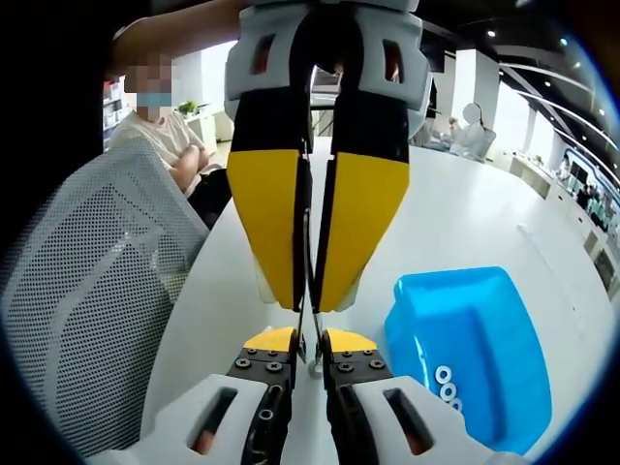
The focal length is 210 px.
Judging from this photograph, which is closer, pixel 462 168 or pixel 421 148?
pixel 462 168

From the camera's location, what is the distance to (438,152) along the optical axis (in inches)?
23.49

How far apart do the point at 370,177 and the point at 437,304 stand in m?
0.143

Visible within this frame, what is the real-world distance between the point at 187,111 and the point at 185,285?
12.158ft

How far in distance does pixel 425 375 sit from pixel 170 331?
0.193 m

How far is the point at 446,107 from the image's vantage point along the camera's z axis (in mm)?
2742

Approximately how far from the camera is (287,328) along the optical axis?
102 millimetres

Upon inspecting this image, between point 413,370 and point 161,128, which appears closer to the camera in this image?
point 413,370

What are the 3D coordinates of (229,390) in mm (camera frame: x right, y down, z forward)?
(-27, 50, 48)

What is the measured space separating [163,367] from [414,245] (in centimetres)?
28.8

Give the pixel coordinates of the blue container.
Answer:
(484, 321)

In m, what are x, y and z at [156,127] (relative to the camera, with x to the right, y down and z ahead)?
(-0.560, -0.390, 0.492)

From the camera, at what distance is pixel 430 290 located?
12.4cm

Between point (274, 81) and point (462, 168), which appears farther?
point (462, 168)

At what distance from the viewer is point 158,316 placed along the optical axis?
15.4 centimetres

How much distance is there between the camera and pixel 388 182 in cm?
4.9

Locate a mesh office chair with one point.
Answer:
(88,301)

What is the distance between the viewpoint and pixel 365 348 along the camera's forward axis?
0.082 m

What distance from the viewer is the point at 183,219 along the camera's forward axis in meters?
0.213
